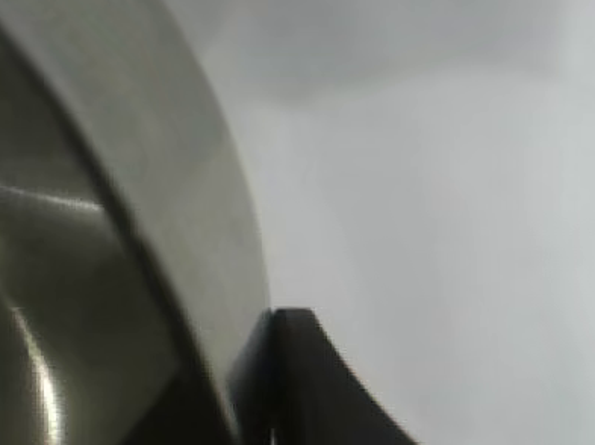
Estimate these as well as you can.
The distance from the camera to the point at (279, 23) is 18.4 centimetres.
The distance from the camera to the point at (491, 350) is 19.2 centimetres.
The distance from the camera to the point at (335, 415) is 8.8 centimetres.
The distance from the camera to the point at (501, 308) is 18.8 centimetres.
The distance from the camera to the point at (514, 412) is 19.5 centimetres.
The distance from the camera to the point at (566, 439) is 19.3 centimetres.
